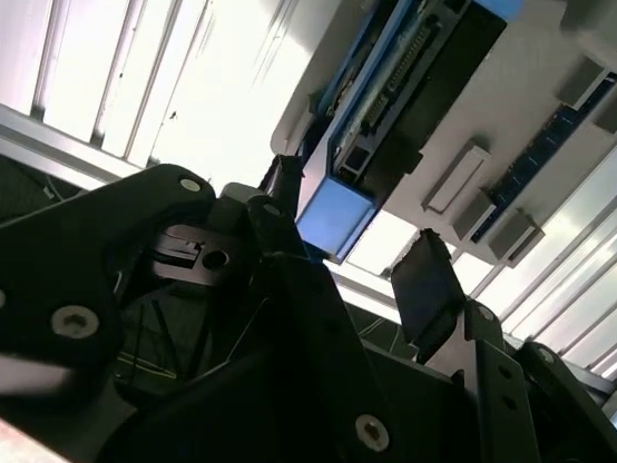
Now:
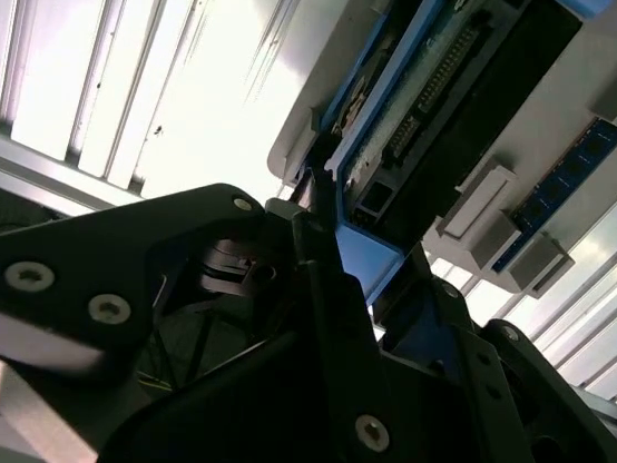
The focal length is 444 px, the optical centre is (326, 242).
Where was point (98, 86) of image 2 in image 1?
[120, 76]
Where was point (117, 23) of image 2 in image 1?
[138, 20]
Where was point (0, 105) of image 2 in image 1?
[34, 92]
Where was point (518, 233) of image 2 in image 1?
[493, 207]
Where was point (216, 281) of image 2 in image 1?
moved
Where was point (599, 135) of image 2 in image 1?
[563, 119]
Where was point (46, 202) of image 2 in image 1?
[73, 180]
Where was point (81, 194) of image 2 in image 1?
[105, 173]
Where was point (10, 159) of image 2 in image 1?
[43, 141]
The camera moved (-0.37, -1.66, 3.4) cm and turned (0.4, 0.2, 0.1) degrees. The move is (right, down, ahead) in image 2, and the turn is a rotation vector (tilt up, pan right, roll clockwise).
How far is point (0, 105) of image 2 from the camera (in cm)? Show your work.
Match in image 1: (34, 92)
Lens distortion: small
With the camera's turn undone = (34, 92) rotated by (-0.4, -0.2, -0.1) degrees = (32, 96)
Parallax in x = 32 - 0 = 32 px
Pixels from centre = 32 - 326 = -294 px
Depth = (focal length × move right - pixels from centre × move ahead) / parallax = (444 × (-0.37) - (-294) × 3.4) / 32 = (-164.28 - (-999.6)) / 32 = 835.32 / 32 = 26.1 cm
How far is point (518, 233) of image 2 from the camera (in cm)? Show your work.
Match in image 1: (493, 207)
Lens distortion: small
With the camera's turn undone = (493, 207) rotated by (-0.4, -0.2, -0.1) degrees = (491, 210)
Parallax in x = 491 - 518 = -27 px
Pixels from centre = 491 - 326 = 165 px
Depth = (focal length × move right - pixels from centre × move ahead) / parallax = (444 × (-0.37) - 165 × 3.4) / (-27) = (-164.28 - 561) / (-27) = -725.28 / (-27) = 26.9 cm
